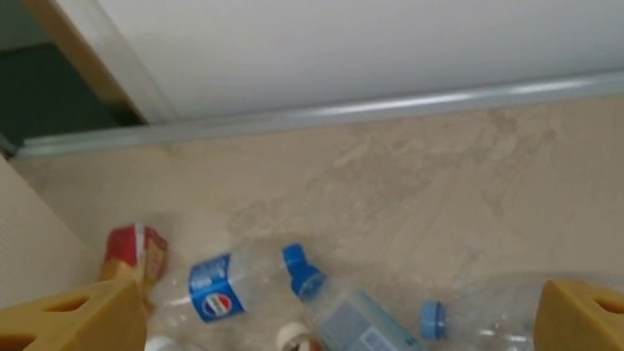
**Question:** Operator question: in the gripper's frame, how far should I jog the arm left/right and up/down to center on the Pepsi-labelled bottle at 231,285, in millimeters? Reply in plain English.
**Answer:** To center the Pepsi-labelled bottle at 231,285 on the tool axis, the gripper moves 105mm left and 306mm down.

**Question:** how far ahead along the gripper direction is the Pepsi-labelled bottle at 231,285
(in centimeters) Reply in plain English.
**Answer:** The forward distance from the fingertips along the approach axis to the Pepsi-labelled bottle at 231,285 is 31.1cm.

